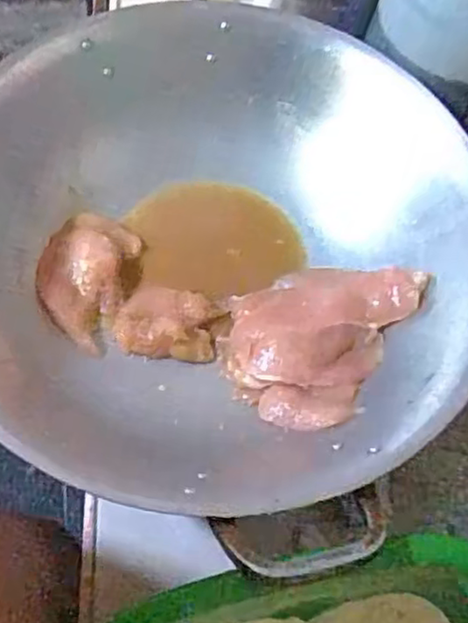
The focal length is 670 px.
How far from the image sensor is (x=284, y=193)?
0.63m

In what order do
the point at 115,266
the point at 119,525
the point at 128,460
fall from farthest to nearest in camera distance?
1. the point at 115,266
2. the point at 119,525
3. the point at 128,460

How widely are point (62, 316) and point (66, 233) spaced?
7.8 centimetres

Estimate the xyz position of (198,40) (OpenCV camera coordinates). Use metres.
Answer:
(-0.033, -0.244, 0.606)

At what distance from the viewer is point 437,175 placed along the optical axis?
550 millimetres

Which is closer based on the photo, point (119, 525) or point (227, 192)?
point (119, 525)

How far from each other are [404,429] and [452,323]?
10.6cm

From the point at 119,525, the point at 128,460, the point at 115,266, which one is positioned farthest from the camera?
the point at 115,266

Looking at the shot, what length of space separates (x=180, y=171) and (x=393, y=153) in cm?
19.0

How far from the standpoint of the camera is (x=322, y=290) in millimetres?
575

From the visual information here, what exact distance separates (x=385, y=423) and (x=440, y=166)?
0.22 metres

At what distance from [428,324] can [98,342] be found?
265mm

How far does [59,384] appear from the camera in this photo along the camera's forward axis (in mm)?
497

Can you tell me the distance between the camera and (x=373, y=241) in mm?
589

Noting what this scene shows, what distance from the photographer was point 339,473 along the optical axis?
0.43 m

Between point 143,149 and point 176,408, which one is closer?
point 176,408

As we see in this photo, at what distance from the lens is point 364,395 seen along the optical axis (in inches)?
20.52

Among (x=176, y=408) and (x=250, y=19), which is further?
(x=250, y=19)

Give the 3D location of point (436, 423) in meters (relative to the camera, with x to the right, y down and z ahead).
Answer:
(0.129, 0.072, 0.444)

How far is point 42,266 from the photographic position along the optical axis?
566 millimetres

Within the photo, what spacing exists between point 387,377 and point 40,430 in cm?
26.0

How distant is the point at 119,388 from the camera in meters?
0.53

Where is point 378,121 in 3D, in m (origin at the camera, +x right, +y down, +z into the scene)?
(0.121, -0.161, 0.584)
